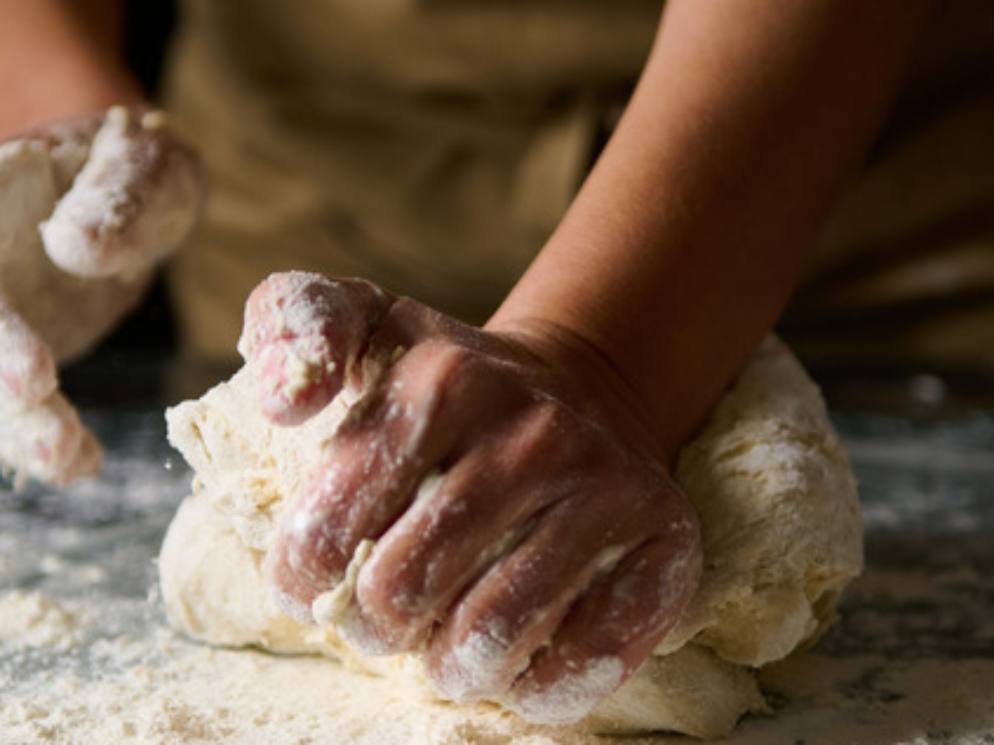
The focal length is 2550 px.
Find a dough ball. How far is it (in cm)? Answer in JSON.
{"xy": [720, 471], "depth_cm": 71.2}
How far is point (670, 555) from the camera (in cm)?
65.0
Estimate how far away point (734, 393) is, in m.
0.751
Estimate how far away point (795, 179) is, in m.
0.751
